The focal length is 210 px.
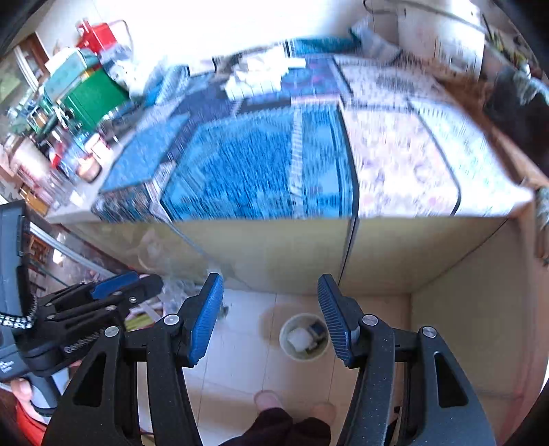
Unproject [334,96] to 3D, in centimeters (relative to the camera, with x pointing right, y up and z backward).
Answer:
(10.5, 21.2, -28.4)

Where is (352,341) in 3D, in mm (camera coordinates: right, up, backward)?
(30, -42, -65)

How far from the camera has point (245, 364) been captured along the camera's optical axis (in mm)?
770

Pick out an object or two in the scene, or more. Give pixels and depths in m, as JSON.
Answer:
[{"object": "bin", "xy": [304, 338], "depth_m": 0.731}]

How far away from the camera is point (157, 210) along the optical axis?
0.275 meters

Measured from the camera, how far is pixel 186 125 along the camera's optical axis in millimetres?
348

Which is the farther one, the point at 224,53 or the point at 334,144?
the point at 224,53

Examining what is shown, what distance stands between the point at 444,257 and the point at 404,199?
1.029 ft

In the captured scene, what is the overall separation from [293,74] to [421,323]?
32.82 inches

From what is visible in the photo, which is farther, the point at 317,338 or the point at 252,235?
the point at 317,338

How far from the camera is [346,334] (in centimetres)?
6.7

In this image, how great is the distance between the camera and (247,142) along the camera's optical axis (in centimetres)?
26.7

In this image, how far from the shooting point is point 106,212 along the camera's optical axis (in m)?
0.313

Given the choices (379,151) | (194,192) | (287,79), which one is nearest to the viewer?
(379,151)

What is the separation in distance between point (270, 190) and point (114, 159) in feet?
1.415

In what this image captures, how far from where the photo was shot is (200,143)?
0.299 metres

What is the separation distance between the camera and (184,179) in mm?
264

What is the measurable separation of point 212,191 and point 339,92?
0.266m
